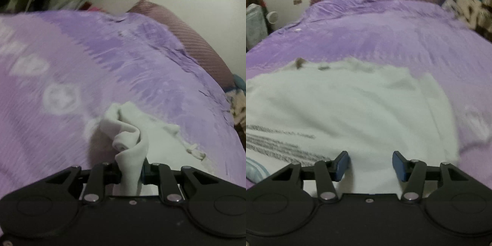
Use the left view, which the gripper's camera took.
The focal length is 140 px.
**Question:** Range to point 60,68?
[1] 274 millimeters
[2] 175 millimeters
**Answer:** [1] 274 millimeters

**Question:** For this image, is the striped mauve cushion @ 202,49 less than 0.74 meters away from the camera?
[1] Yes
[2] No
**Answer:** [2] No

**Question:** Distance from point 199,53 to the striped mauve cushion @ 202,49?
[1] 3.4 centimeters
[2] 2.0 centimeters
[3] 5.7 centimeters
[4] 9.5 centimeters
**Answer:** [4] 9.5 centimeters

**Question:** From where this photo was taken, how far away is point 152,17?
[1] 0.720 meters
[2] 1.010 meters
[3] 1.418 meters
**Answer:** [3] 1.418 meters

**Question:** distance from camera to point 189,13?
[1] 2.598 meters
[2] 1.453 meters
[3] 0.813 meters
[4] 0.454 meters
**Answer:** [2] 1.453 meters

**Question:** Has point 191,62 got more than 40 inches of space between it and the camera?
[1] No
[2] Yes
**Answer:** [2] Yes

